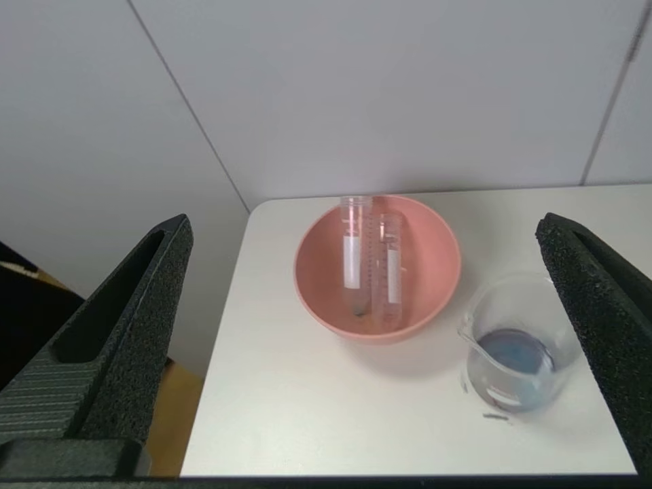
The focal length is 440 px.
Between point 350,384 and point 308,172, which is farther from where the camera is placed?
point 308,172

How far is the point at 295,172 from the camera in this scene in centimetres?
51.5

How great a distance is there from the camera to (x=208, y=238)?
649 millimetres

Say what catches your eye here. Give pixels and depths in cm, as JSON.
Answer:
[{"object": "bowl", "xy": [323, 320], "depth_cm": 39.7}]

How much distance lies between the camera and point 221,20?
0.365 meters

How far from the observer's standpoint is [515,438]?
1.179 feet

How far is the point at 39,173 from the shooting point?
0.548 m

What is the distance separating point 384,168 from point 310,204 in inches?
4.17

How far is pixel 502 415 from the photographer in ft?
1.220

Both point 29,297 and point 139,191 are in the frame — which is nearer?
point 139,191

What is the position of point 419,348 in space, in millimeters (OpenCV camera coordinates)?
(90, 100, 421)

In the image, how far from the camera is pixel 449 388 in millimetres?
393

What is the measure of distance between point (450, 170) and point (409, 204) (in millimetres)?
95

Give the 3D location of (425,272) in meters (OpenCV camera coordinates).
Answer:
(0.099, 0.028, 0.435)

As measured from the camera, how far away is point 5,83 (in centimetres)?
43.6

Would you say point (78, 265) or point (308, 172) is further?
point (78, 265)

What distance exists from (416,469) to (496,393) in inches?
3.61

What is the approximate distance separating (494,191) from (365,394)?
0.269m
